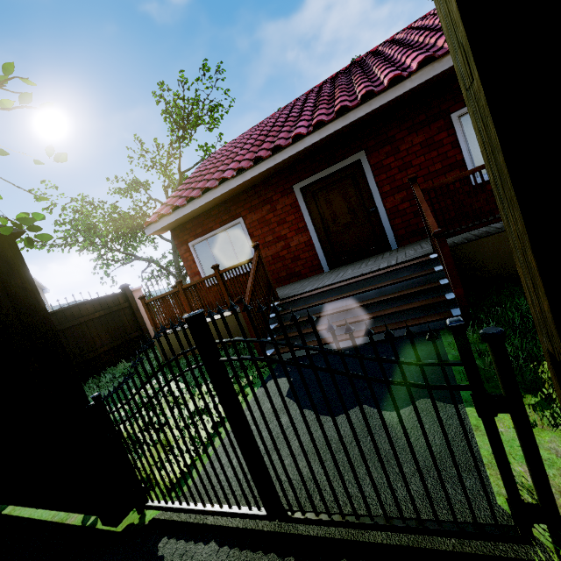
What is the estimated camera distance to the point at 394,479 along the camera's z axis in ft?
5.99

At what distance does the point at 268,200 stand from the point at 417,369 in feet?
17.9

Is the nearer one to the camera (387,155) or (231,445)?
(231,445)

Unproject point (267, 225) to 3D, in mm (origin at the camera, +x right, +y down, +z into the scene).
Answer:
(-330, -1423, 7285)

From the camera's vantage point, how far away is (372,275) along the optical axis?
14.5ft

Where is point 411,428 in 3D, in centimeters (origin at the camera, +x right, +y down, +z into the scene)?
(101, 114, 216)

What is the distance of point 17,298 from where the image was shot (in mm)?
2145

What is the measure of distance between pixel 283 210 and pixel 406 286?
153 inches

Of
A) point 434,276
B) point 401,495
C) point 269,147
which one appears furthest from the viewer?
point 269,147

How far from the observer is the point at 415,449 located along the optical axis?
198 centimetres

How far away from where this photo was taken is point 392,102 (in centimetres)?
532

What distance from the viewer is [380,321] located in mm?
3934

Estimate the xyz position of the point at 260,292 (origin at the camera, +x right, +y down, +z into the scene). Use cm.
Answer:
(-35, 21, 504)

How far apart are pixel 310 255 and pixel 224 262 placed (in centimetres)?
258

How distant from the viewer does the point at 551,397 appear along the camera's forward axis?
1.96 meters

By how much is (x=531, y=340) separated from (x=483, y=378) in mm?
677

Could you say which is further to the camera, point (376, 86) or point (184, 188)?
point (184, 188)

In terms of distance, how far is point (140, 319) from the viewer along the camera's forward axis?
9.59 metres

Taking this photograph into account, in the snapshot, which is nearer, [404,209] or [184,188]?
[404,209]

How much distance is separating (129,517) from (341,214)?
6146 millimetres

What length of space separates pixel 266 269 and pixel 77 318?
20.4 feet

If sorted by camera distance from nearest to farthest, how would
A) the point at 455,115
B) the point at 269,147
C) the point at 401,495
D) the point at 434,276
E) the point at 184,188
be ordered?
the point at 401,495 < the point at 434,276 < the point at 455,115 < the point at 269,147 < the point at 184,188

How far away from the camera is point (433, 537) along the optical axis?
1449mm
